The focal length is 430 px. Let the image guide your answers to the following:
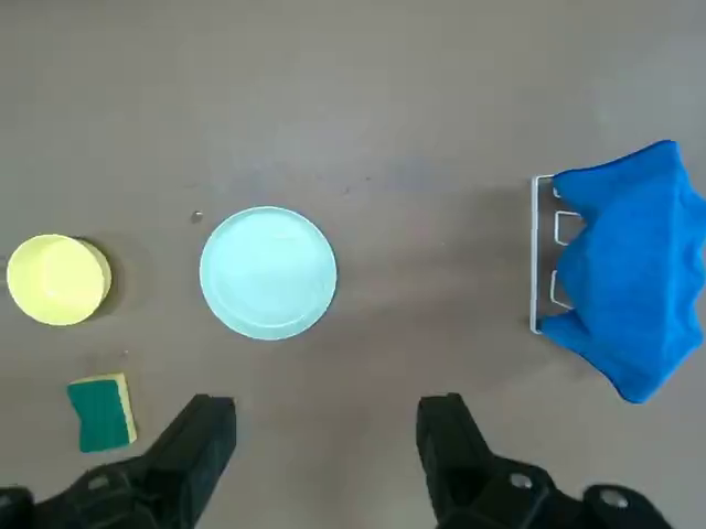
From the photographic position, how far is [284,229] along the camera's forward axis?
586 mm

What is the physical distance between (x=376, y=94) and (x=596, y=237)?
0.33 metres

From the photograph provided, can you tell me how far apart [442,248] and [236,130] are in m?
0.32

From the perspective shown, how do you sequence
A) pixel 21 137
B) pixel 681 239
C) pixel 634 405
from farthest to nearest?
pixel 634 405 > pixel 21 137 > pixel 681 239

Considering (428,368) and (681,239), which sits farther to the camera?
(428,368)

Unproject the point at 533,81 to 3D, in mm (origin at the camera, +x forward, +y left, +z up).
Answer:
(573, -239, 255)

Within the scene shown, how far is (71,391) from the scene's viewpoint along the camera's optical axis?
1.947ft

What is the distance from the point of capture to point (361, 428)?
64.2 cm

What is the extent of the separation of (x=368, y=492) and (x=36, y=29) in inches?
30.85

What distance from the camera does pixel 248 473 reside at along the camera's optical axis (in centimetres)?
64.4

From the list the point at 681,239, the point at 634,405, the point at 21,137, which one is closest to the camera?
the point at 681,239

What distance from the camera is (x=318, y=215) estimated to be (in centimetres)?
58.8

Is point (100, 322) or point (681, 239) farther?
point (100, 322)

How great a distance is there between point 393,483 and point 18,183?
0.68 meters

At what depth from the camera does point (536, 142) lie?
587 mm

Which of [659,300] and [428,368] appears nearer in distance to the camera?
[659,300]

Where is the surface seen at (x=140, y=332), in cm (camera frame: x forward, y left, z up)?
(60.1, 30.6, -9.0)

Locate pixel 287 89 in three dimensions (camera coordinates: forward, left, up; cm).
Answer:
(56.0, 9.1, 23.6)

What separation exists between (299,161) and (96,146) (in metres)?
0.27

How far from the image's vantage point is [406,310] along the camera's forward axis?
61.6cm

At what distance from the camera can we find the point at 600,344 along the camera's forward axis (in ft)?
1.62

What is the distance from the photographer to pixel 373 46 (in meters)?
0.56

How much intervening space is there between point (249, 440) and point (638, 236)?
0.57 m
